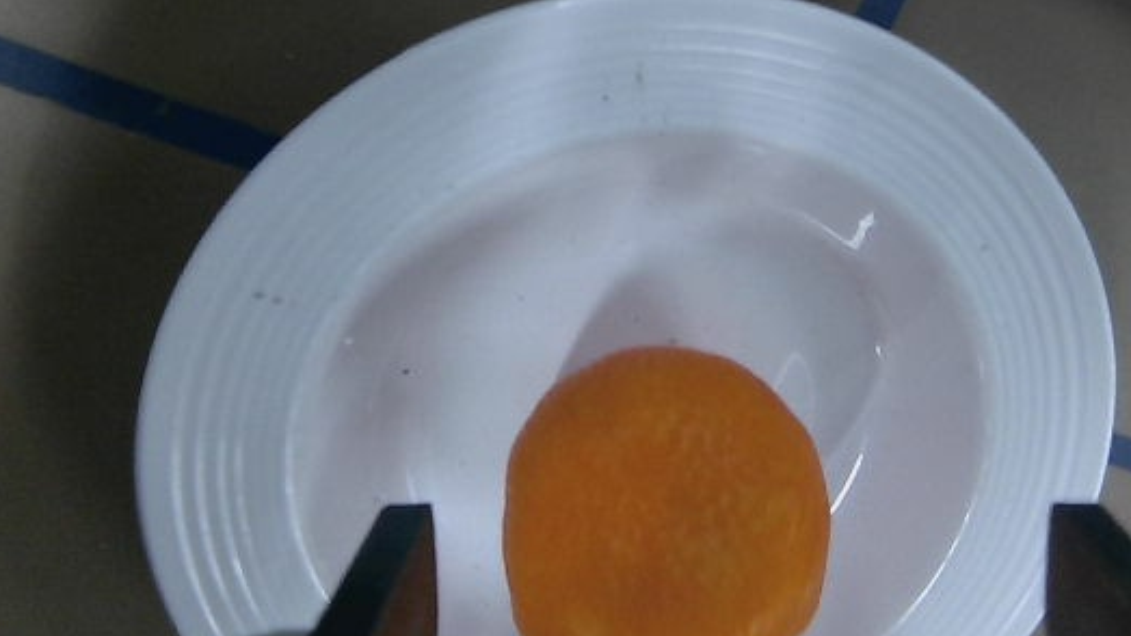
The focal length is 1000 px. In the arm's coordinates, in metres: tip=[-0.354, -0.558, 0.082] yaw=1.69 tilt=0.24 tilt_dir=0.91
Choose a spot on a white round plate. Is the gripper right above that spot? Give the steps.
White round plate: pixel (747, 176)
Spot straight below the gripper: (682, 408)
Offset right in the image ≈ 0.021 m
Offset up in the image ≈ 0.038 m
Image right, in the arm's axes = (cos(yaw), sin(yaw)) = (cos(1.69), sin(1.69)) = (-0.119, 0.993)
Image up, in the arm's axes = (-sin(yaw), cos(yaw)) = (-0.993, -0.119)
Move = offset right × image right + offset up × image up = 0.021 × (-0.119, 0.993) + 0.038 × (-0.993, -0.119) = (-0.040, 0.016) m
Target = tip + move = (-0.354, -0.558) + (-0.040, 0.016) = (-0.394, -0.542) m
Distance to move = √((-0.040)² + 0.016²) = 0.043 m
Lined up (within 0.02 m)? 0.043 ≥ 0.02, so no
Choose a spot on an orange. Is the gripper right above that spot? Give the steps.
Orange: pixel (664, 485)
Spot straight below the gripper: (682, 408)
Offset right in the image ≈ -0.005 m
Offset up in the image ≈ -0.010 m
Image right, in the arm's axes = (cos(yaw), sin(yaw)) = (cos(1.69), sin(1.69)) = (-0.119, 0.993)
Image up, in the arm's axes = (-sin(yaw), cos(yaw)) = (-0.993, -0.119)
Move = offset right × image right + offset up × image up = -0.005 × (-0.119, 0.993) + (-0.010) × (-0.993, -0.119) = (0.011, -0.004) m
Target = tip + move = (-0.354, -0.558) + (0.011, -0.004) = (-0.343, -0.562) m
Distance to move = √(0.011² + (-0.004)²) = 0.012 m
Lined up (within 0.02 m)? 0.012 < 0.02, so yes
